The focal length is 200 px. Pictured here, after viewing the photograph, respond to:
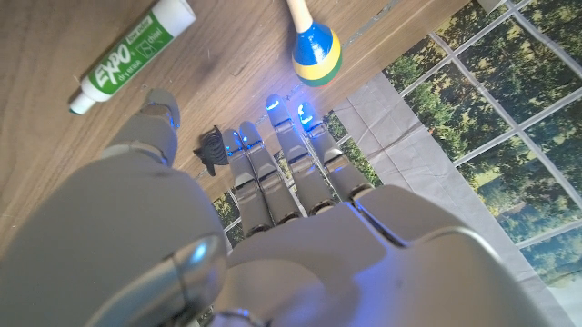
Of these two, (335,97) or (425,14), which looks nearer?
(425,14)

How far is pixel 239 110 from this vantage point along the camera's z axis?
0.985 ft

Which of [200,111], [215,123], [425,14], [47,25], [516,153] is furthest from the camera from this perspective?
[516,153]

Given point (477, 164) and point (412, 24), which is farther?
point (477, 164)

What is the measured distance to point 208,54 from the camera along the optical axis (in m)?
0.186

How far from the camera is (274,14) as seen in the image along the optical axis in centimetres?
19.0

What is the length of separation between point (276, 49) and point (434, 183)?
47.3cm

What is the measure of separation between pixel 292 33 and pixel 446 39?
0.454 metres

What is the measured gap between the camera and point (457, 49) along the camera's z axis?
459 millimetres

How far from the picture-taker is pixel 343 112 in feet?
1.856

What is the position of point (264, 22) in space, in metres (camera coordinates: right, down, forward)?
(-0.021, -0.126, 0.190)

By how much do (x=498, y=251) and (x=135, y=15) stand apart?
696mm

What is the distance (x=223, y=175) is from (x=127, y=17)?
0.428 meters

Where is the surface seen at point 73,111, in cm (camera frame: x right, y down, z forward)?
(-16.6, -4.1, 15.9)

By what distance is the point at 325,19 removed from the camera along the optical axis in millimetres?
234

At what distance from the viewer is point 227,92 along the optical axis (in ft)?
0.820

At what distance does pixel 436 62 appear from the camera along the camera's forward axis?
18.71 inches

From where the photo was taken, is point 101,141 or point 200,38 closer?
point 200,38

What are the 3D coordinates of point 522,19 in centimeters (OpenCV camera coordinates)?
(48.4, -28.1, 41.9)

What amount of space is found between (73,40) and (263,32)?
0.463 feet

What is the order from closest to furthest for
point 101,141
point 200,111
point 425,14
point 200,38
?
1. point 200,38
2. point 101,141
3. point 200,111
4. point 425,14

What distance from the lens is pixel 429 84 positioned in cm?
48.2

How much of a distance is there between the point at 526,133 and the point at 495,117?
5.9 centimetres
